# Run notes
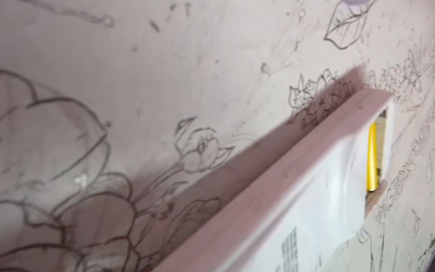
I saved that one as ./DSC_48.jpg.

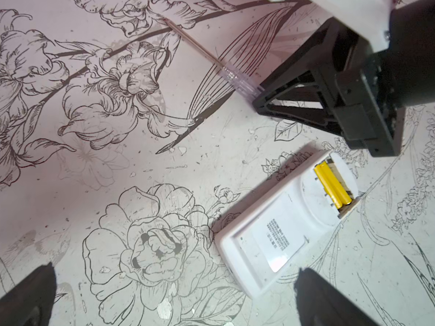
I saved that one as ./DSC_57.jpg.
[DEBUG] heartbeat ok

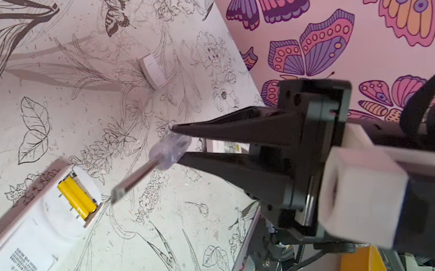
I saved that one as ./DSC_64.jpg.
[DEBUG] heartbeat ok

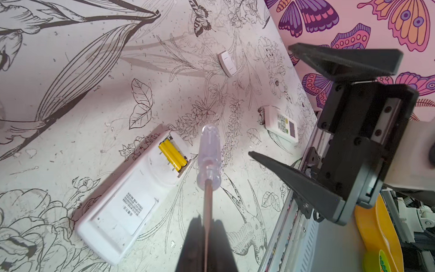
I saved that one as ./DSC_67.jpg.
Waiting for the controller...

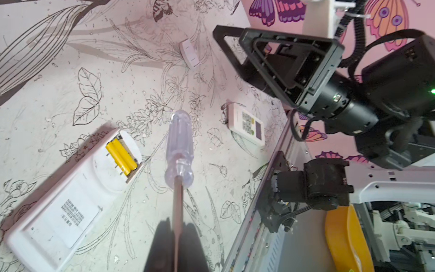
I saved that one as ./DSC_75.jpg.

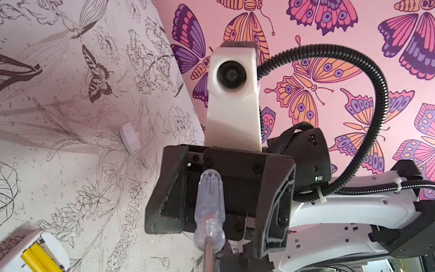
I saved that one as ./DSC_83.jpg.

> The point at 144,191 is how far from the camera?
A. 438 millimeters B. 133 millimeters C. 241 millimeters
A.
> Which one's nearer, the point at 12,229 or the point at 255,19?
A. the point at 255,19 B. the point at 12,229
B.
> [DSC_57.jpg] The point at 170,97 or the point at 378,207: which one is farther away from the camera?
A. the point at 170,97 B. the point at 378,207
B.
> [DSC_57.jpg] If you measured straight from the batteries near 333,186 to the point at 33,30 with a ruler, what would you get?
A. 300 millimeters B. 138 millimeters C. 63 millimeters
A.
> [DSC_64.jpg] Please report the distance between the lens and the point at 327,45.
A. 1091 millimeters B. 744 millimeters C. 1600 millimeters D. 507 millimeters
B.
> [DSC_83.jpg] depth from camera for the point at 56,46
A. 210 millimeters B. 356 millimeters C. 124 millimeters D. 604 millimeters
B.
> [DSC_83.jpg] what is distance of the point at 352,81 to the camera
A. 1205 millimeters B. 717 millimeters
B.
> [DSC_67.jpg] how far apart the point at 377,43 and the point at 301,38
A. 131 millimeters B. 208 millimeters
B.
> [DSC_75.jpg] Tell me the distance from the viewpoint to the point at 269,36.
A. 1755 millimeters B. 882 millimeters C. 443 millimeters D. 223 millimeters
D.
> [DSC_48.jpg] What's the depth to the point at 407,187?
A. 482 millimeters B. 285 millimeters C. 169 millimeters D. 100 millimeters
B.
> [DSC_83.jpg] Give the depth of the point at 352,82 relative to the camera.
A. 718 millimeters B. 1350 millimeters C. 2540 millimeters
A.
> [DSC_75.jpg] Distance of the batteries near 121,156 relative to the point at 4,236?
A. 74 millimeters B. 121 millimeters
B.
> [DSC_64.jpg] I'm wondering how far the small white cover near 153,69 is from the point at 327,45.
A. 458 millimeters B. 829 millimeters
A.
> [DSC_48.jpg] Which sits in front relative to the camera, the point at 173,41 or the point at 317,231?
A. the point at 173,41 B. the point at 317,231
A.
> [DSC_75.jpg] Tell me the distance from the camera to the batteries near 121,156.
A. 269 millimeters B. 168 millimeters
A.
